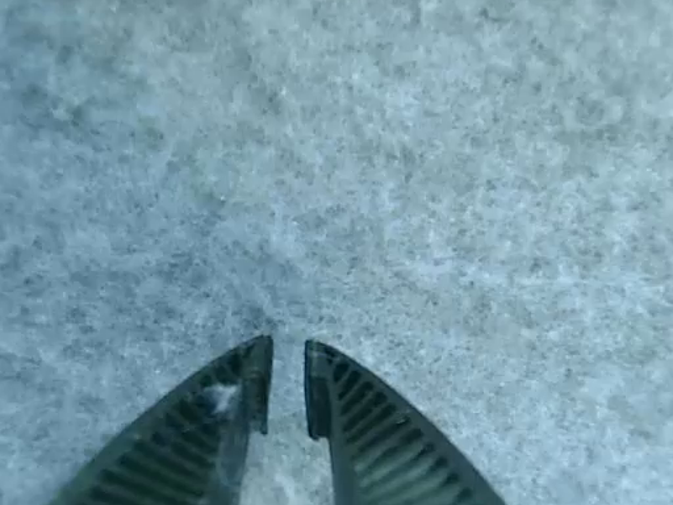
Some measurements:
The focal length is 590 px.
(1) distance from the surface at <262, 129> to the surface at <125, 36>?
Solution: about 3.8cm
(2) Is distance camera to the surface at <262, 129> smaller than 6.9cm?
Solution: no
(3) What is the distance between the camera and the surface at <564, 268>?
Solution: about 14.3cm
